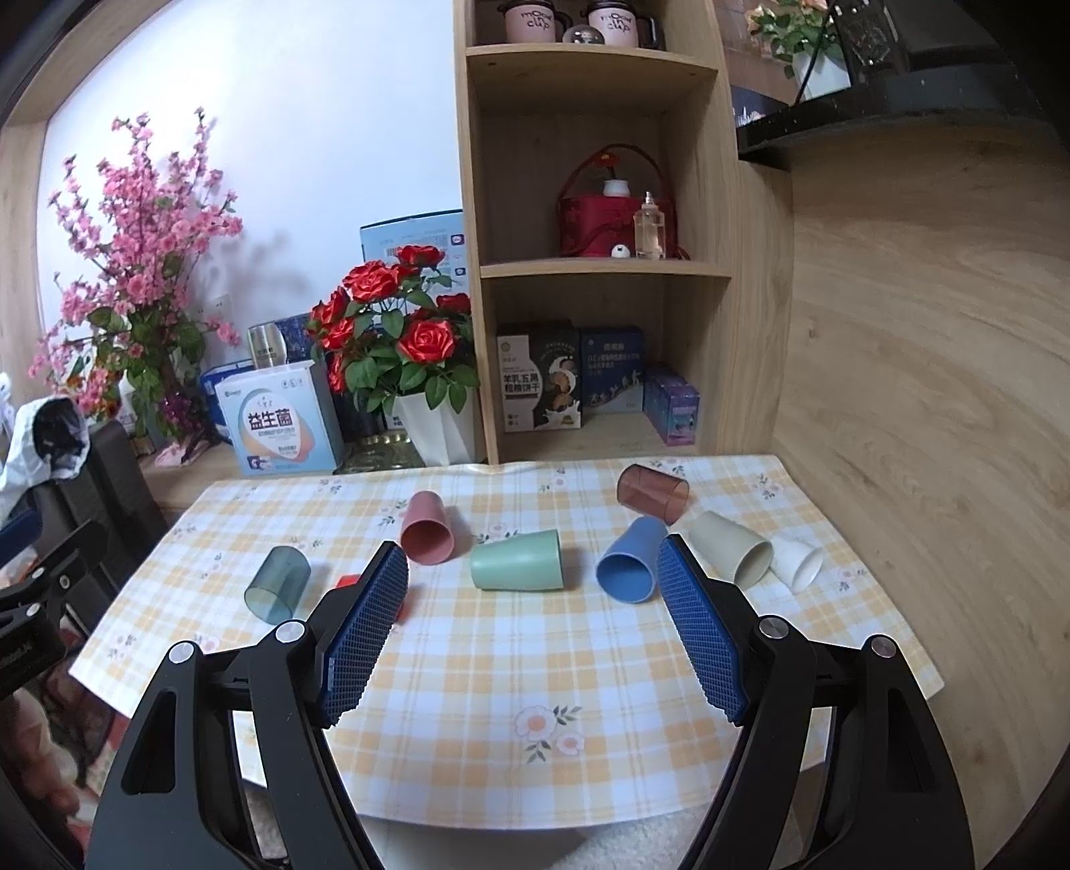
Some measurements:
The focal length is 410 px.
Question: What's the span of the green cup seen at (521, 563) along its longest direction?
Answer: approximately 10.4 cm

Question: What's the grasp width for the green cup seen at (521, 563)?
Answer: approximately 6.4 cm

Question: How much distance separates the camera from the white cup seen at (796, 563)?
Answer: approximately 40.6 cm

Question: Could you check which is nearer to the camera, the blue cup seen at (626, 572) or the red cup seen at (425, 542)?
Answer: the blue cup

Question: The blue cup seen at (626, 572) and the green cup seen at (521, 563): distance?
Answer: approximately 13.0 cm

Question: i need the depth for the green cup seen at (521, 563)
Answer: approximately 45.2 cm

